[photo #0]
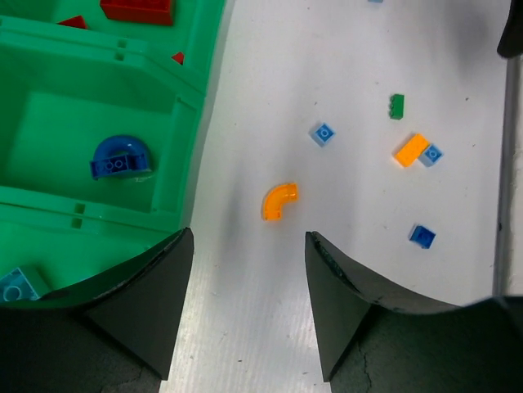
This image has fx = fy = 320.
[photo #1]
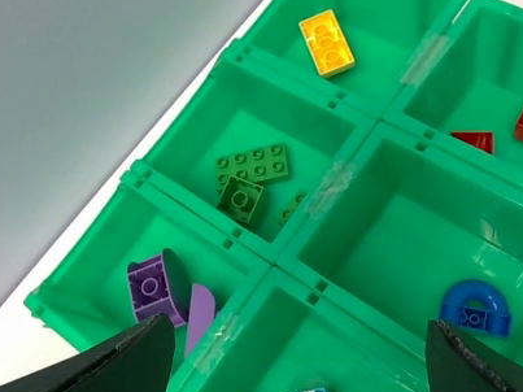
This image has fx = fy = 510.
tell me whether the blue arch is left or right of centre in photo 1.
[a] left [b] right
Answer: [b] right
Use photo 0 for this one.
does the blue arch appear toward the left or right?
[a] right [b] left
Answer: [b] left
